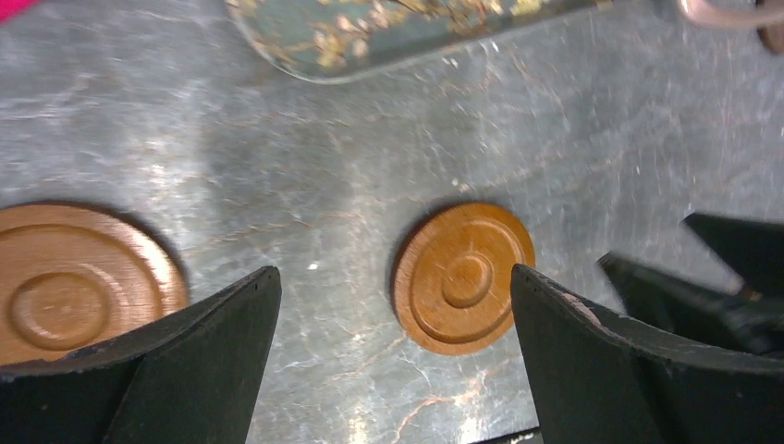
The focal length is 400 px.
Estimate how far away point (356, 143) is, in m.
0.23
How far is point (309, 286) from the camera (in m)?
0.24
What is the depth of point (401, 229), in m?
0.26
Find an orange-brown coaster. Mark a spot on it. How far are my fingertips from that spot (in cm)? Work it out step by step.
Where the fingertips would meet: at (392, 273), depth: about 14.9 cm
Orange-brown coaster: at (464, 250), depth: about 26.9 cm
Forward = object depth - fingertip depth = 26.9 - 14.9 = 12.0 cm
Right of the fingertips: about 4.6 cm
Down from the fingertips: about 0.0 cm
Straight-line distance = sqrt(forward^2 + right^2 + down^2) = sqrt(12.0^2 + 4.6^2 + 0.0^2) = 12.9 cm
